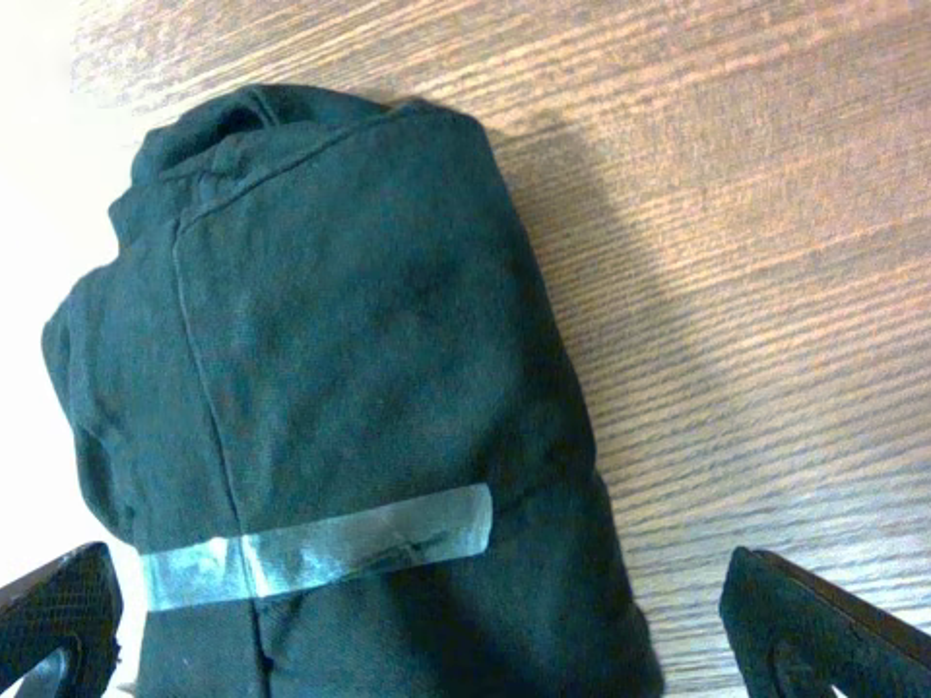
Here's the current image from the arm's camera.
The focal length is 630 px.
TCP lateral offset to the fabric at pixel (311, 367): 2.7 cm left
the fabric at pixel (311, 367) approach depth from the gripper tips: 5.1 cm
